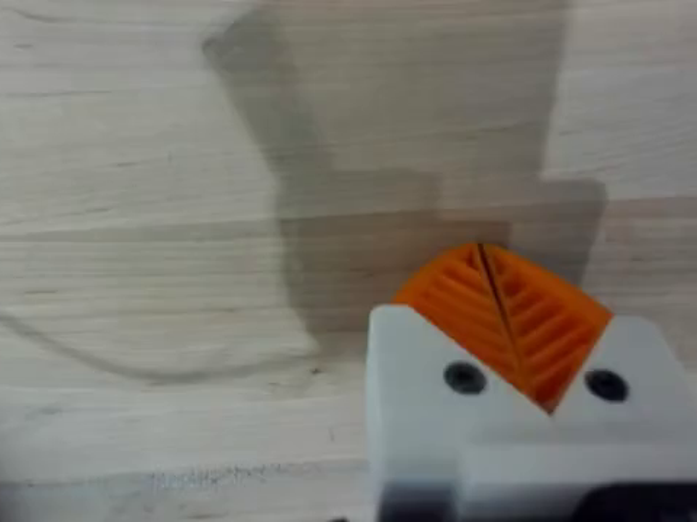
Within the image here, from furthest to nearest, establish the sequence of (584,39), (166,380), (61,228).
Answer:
(166,380)
(61,228)
(584,39)

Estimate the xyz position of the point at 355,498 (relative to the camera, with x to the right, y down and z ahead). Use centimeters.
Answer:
(0.3, 10.9, 24.2)

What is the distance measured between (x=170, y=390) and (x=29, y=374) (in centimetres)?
5.2

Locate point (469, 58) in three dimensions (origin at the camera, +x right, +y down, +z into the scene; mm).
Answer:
(34, -57, 150)

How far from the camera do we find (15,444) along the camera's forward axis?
0.215 m

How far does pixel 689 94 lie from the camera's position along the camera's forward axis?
15.8 centimetres

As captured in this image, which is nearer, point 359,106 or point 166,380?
point 359,106

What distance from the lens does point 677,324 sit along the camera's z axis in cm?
21.2

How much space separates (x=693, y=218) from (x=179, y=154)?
17.4cm

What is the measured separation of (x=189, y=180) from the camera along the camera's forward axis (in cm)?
16.8

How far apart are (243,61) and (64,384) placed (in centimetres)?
14.0

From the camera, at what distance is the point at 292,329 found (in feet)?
0.635

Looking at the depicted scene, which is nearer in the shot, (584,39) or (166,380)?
(584,39)

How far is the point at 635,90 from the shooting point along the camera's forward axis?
0.157 m

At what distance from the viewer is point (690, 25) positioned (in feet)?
0.487

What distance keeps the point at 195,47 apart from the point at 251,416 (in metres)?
0.140

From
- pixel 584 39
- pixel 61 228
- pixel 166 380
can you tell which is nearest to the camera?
pixel 584 39

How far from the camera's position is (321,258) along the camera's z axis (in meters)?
0.179

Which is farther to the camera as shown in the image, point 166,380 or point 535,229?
point 166,380

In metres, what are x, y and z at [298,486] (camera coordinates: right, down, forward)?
(-0.022, 0.101, 0.236)

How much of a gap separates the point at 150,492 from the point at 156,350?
8.2 cm

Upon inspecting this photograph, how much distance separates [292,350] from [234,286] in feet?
0.113

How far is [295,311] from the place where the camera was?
0.189 metres
